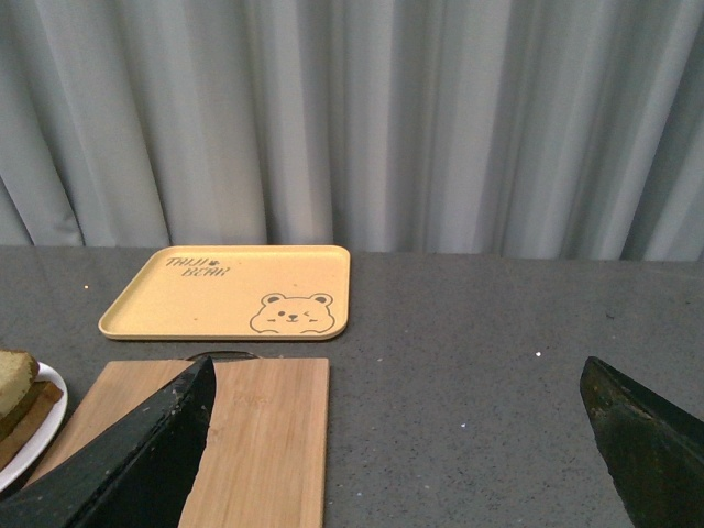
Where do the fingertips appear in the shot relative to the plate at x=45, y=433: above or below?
Above.
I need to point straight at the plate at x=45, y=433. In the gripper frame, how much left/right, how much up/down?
Left: 28.2 centimeters, down: 25.1 centimeters.
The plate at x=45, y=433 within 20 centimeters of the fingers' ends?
No.
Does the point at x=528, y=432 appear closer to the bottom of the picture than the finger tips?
Yes.
